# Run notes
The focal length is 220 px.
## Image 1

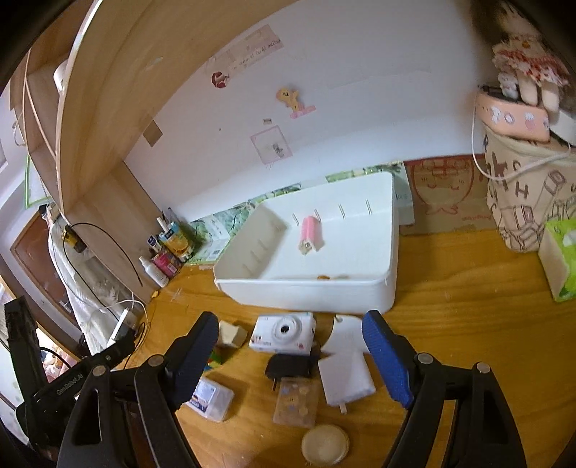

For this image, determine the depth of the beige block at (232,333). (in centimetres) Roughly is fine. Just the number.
34
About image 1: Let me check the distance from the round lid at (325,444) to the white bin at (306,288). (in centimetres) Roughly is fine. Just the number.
19
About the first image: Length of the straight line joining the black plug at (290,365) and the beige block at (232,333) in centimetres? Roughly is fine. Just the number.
13
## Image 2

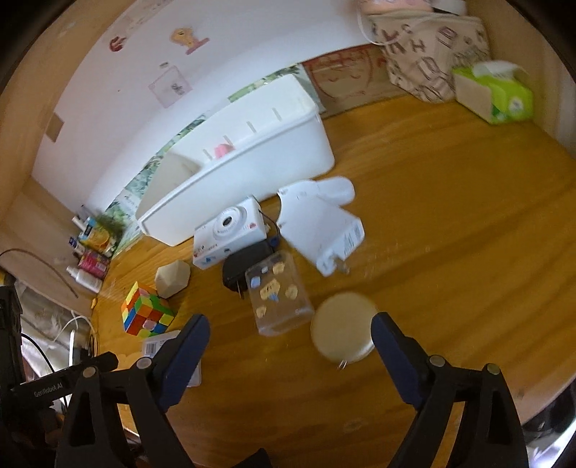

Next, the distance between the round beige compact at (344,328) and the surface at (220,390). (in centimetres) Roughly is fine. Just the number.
14
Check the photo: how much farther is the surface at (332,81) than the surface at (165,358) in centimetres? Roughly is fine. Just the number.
26
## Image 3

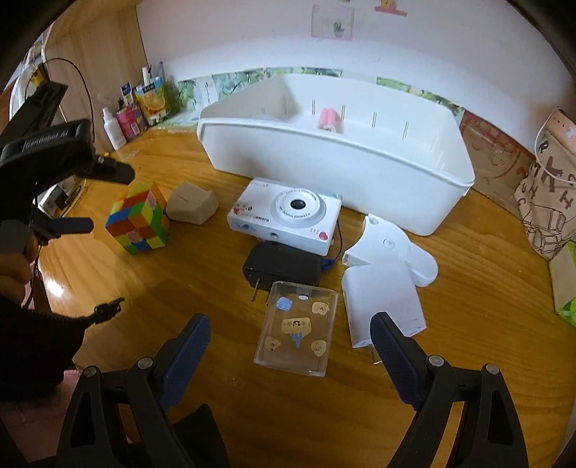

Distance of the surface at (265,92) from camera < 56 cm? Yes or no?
yes
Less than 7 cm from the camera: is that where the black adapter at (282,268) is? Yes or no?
no
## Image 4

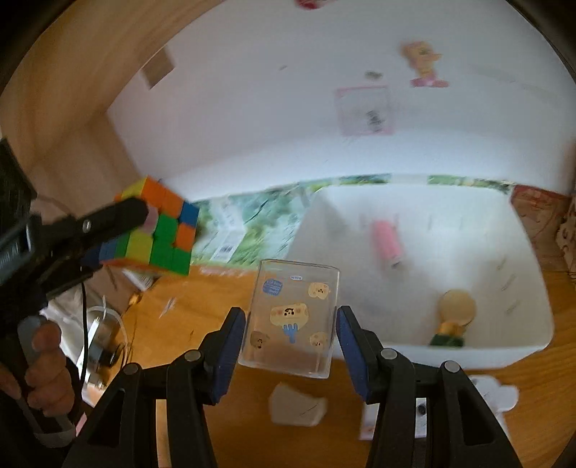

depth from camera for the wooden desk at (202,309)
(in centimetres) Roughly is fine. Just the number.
37
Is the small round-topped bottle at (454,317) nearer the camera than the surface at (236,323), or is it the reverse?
surface at (236,323)
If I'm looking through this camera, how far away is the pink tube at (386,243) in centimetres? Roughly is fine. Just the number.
31
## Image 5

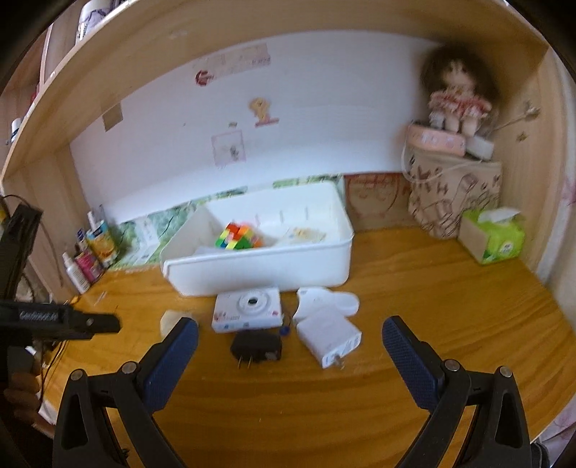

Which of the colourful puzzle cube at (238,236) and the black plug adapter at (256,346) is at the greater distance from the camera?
colourful puzzle cube
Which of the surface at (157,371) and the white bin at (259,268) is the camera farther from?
white bin at (259,268)
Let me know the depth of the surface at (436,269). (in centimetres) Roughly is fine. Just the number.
32
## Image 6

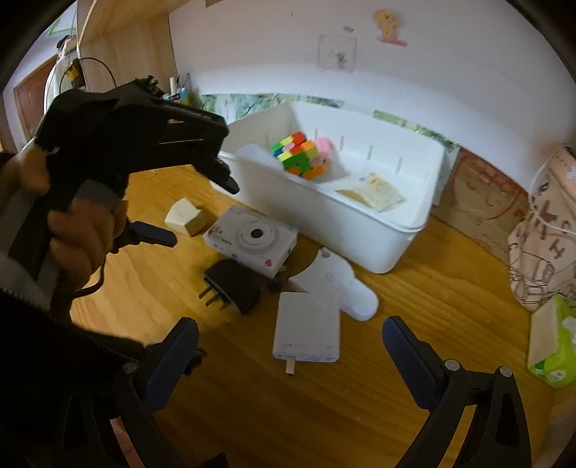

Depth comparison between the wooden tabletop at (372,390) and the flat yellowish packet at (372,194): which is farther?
flat yellowish packet
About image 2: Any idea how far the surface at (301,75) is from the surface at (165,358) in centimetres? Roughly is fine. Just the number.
46
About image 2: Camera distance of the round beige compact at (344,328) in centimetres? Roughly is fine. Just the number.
15
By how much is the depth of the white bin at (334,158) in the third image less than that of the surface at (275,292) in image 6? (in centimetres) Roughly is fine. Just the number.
5
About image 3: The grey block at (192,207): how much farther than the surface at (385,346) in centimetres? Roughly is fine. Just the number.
12
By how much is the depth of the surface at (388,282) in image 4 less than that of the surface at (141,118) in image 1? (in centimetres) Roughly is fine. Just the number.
13
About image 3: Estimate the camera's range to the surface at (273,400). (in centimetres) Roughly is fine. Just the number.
14
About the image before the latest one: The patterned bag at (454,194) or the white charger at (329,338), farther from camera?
patterned bag
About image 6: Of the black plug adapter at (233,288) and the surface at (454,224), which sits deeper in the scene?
surface at (454,224)
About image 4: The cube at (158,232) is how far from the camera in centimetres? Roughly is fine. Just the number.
11
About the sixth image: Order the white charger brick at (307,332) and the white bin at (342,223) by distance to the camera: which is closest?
white charger brick
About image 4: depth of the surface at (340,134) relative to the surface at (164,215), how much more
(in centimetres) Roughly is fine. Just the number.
15
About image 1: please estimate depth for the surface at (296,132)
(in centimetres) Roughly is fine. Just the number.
37
